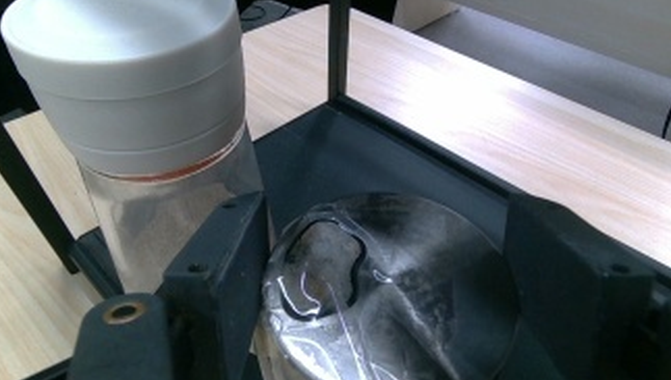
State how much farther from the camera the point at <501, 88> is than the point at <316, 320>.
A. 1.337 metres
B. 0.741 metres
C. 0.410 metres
C.
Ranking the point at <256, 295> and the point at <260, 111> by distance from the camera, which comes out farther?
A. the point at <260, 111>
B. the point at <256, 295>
A.
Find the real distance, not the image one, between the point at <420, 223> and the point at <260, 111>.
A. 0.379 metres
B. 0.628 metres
A.
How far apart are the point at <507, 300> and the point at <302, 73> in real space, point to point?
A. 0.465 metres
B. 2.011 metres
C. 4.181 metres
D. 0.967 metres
A.
